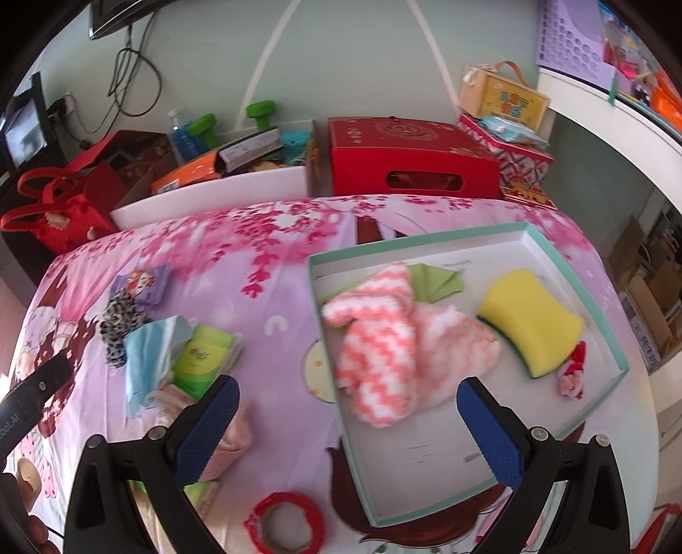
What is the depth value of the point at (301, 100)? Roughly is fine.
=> Approximately 49 centimetres.
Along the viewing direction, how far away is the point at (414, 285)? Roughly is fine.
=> It's roughly 24 centimetres from the lens.
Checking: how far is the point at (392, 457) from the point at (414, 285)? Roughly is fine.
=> My estimate is 15 centimetres.
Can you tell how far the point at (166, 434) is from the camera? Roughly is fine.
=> That's 6 centimetres.
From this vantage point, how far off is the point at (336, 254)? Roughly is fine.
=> About 25 centimetres from the camera.
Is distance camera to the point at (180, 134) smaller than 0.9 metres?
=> Yes
